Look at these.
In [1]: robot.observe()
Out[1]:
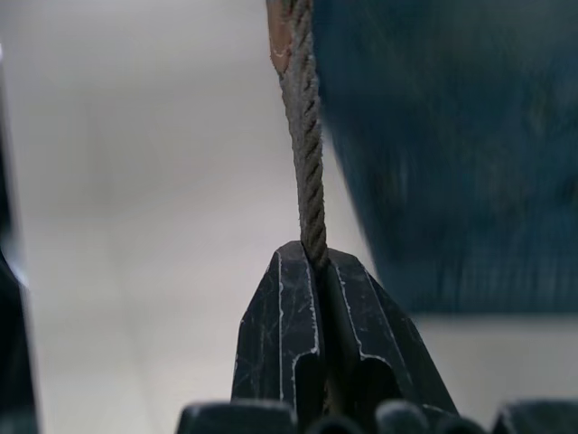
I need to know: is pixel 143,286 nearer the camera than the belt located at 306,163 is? No.
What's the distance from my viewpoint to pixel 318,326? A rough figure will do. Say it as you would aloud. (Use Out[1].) Six centimetres.
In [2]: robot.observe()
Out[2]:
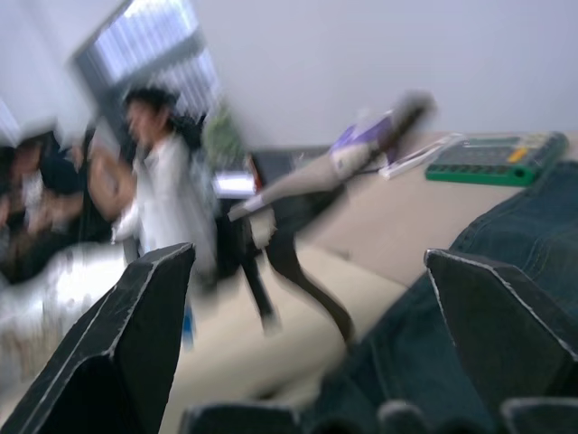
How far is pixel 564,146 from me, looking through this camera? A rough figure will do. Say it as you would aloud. Forty-seven centimetres.
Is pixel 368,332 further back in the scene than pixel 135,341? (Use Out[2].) Yes.
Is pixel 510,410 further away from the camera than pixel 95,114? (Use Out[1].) No.
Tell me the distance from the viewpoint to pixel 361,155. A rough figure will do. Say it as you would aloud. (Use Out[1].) Sixteen centimetres.
